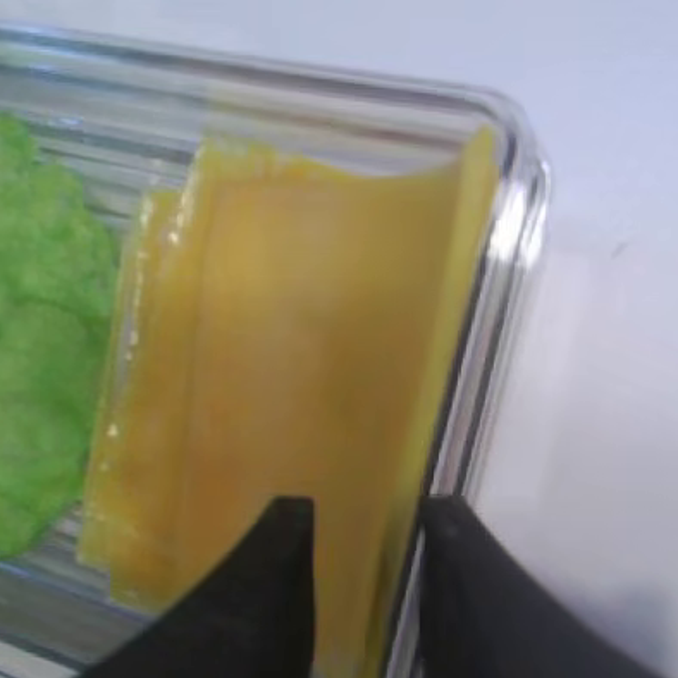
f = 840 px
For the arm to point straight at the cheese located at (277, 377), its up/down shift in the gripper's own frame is 0.4 inches up.
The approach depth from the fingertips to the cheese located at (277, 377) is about 1.9 inches.
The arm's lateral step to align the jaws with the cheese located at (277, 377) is 0.7 inches to the left.
